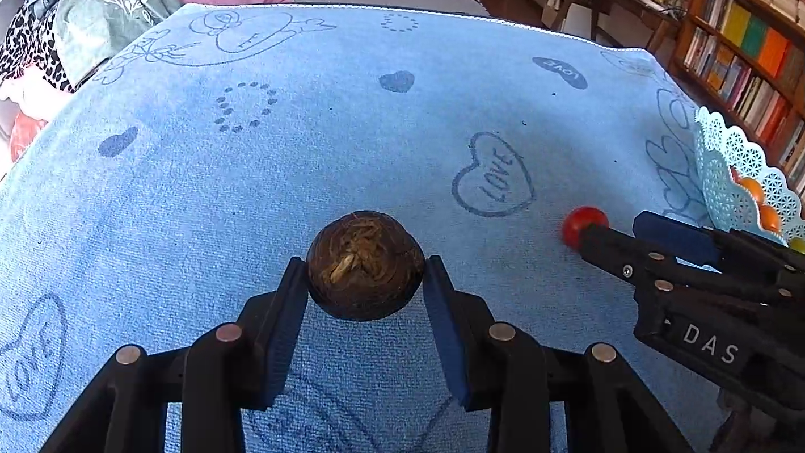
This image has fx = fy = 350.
Guess how far the dark brown round fruit is from the lens. In m, please. A rough figure will do.
approximately 0.11 meters
How far is the small red tomato located at (x=581, y=218) from where the picture was taken? In m, please. A rough figure will do.
approximately 0.17 meters
Planning a pinch grasp on the dark brown round fruit: how wide is it? In m, please. A rough figure will do.
approximately 0.04 meters
